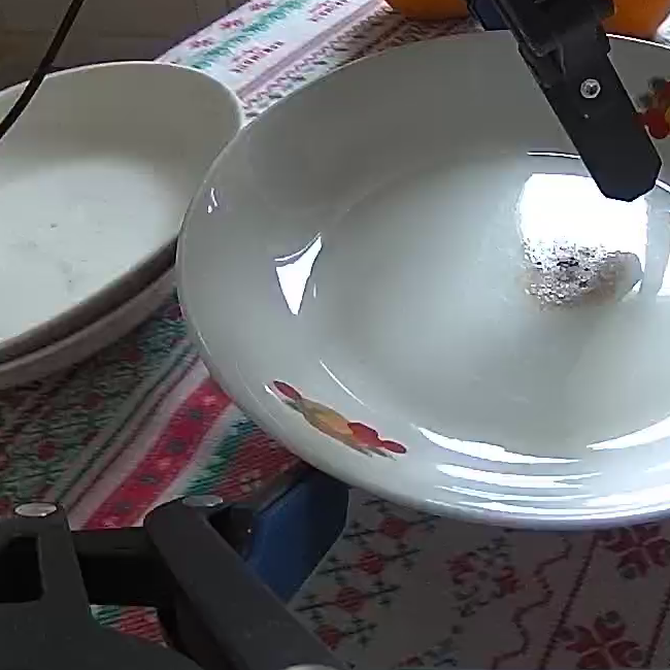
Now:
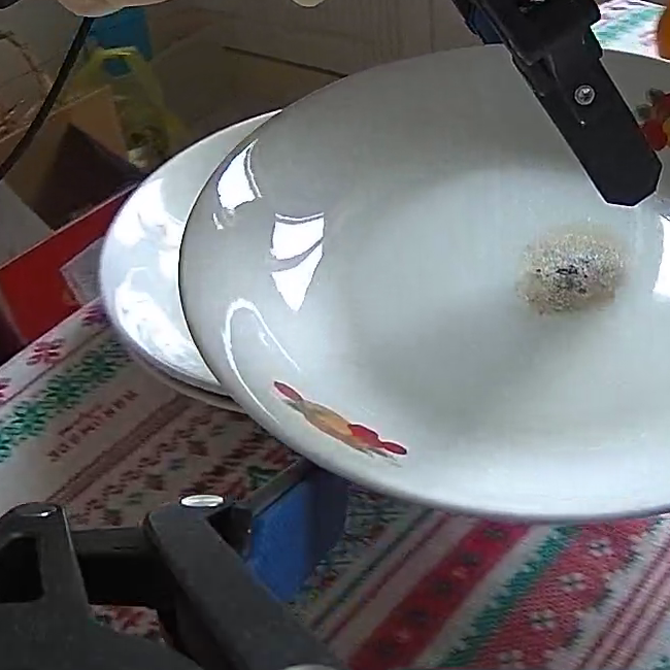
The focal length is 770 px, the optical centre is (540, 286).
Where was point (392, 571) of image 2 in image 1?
hidden
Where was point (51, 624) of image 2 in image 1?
on the gripper
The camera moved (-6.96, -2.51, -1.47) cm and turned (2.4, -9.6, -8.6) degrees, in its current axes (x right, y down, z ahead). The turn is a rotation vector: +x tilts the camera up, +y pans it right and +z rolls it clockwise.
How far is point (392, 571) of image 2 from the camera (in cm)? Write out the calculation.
Same point in image 1: hidden, so can't triangulate
Depth by eye ~ 20.4 cm
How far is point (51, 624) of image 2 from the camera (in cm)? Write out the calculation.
Same point in image 1: it moves with the camera, so can't triangulate
Depth by eye ~ 5.7 cm
